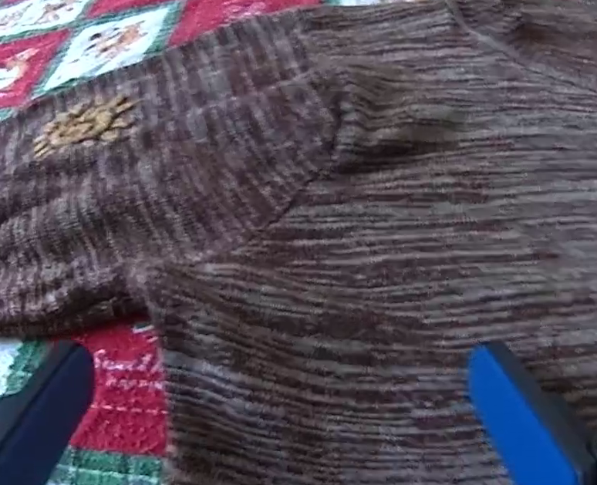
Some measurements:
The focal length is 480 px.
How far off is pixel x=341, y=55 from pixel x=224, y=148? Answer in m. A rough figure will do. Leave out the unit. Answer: 0.08
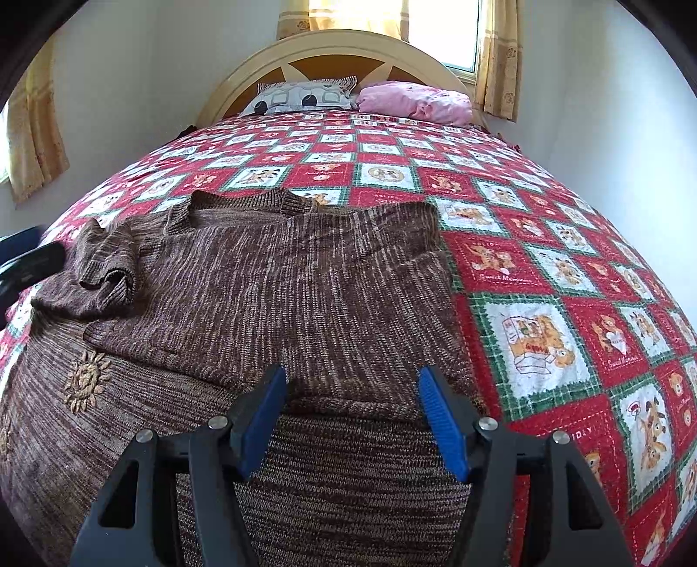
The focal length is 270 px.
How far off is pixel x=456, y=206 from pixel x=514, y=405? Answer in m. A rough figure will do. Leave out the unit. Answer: 0.25
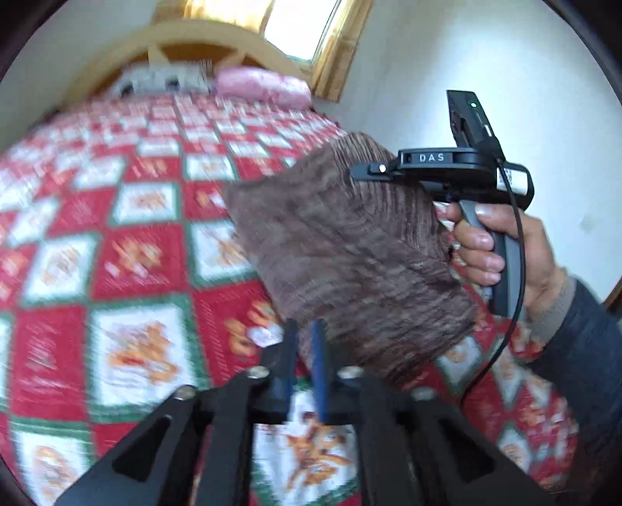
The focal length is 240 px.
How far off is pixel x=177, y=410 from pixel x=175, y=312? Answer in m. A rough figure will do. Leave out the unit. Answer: 0.10
